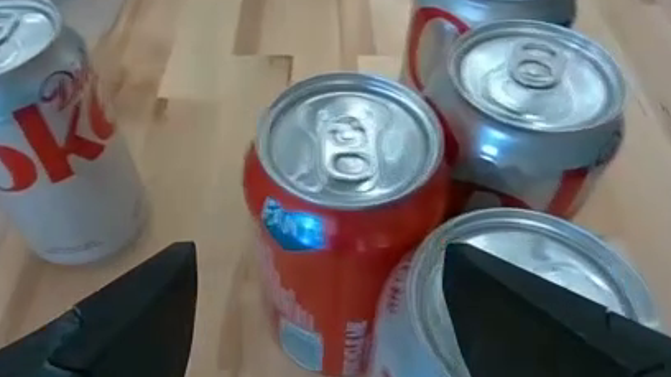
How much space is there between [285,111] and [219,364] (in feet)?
0.42

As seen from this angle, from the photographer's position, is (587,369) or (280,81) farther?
(280,81)

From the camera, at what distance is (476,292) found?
0.10 metres

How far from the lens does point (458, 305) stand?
0.10 meters

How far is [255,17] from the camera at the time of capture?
39.1 centimetres

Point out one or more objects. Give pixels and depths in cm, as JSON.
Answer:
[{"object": "red can", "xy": [351, 206], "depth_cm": 14.6}]

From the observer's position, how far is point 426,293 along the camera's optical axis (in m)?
0.13

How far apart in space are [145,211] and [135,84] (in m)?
0.11

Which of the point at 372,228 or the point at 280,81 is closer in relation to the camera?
the point at 372,228

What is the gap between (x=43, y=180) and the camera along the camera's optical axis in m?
0.20

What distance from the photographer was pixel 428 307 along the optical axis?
12.6cm

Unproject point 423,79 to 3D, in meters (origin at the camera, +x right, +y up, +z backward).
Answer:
(0.038, 0.049, -0.243)

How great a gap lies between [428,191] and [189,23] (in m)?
0.29

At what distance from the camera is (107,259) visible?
10.22 inches

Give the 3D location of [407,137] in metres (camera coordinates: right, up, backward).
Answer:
(0.021, 0.015, -0.161)

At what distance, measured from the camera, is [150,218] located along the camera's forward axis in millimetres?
277

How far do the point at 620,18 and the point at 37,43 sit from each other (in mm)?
386

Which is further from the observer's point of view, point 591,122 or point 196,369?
point 196,369
